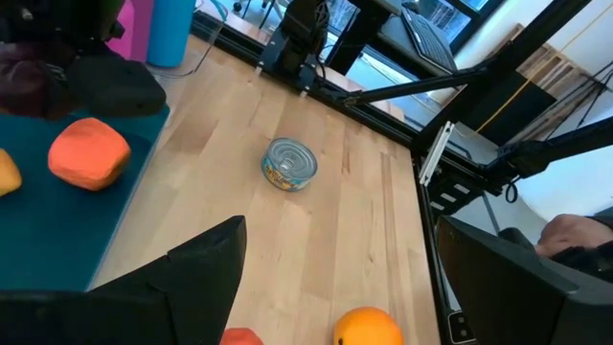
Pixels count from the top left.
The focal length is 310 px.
Along the approach direction, how far must the gripper still advance to reach the orange located at (x=367, y=327) (metres)? No need to be exact. 0.17
Would you say the round metal can is less than 0.18 meters from the gripper's fingertips? No
Left of the end effector or right of it, where's the orange located at (x=367, y=327)? right
In the gripper frame, where vertically is the orange located at (x=367, y=327) compared with the gripper's line of pointing (metres)? No need to be exact. 0.22 down
